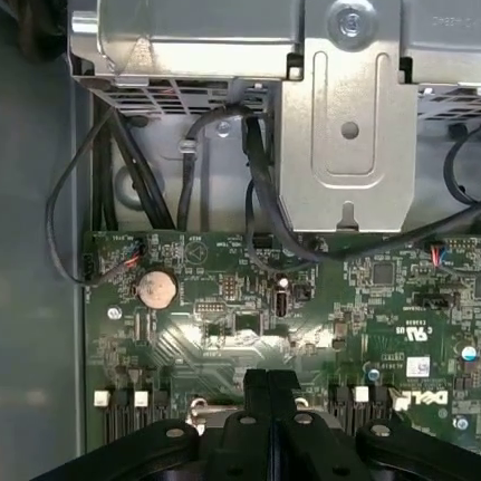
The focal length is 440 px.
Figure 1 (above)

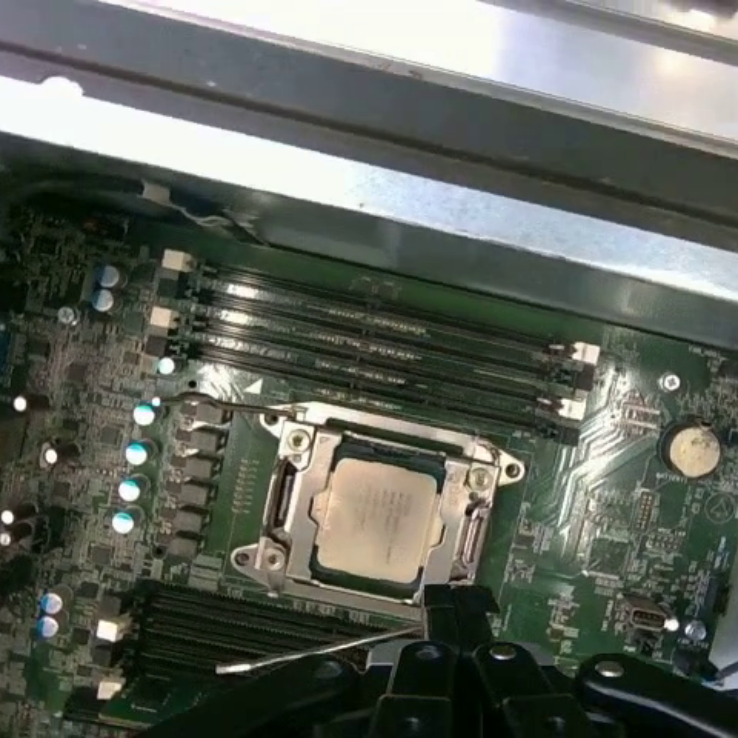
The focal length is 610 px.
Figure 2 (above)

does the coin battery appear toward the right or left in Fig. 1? left
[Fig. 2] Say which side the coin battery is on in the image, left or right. right
